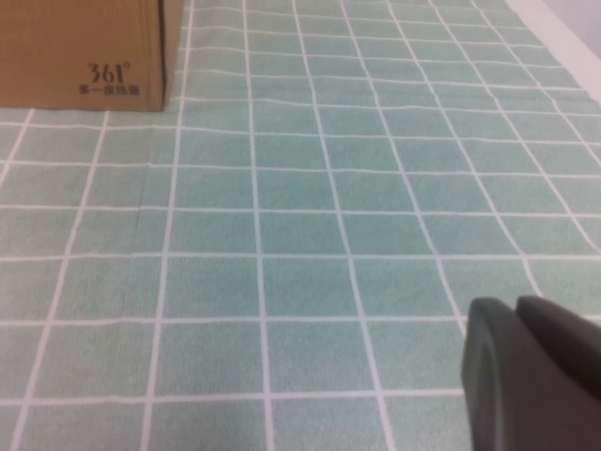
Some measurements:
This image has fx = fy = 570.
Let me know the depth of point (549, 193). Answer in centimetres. approx. 36.6 cm
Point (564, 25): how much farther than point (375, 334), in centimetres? approx. 28.9 cm
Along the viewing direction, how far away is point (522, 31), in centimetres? approx. 54.0 cm
